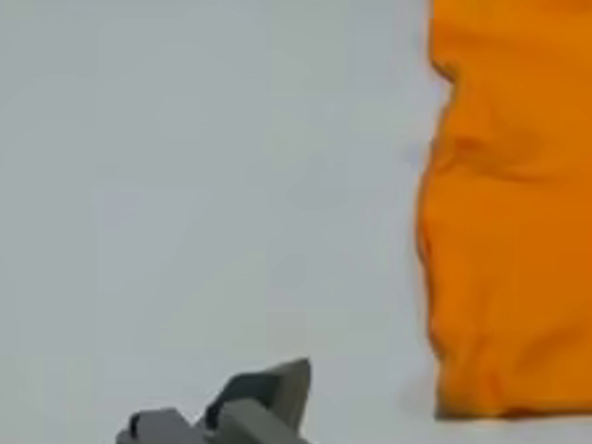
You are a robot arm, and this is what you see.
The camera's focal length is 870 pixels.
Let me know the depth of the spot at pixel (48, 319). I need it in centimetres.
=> 29.8 centimetres or so.
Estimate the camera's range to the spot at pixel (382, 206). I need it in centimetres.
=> Close to 37.0 centimetres.
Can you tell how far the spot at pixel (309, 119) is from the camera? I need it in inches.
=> Close to 16.7 inches.
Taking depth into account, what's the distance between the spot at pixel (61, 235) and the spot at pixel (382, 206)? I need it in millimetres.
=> My estimate is 127 millimetres.
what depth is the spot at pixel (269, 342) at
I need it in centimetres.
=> Close to 29.8 centimetres.
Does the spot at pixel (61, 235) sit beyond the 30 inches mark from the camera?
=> no
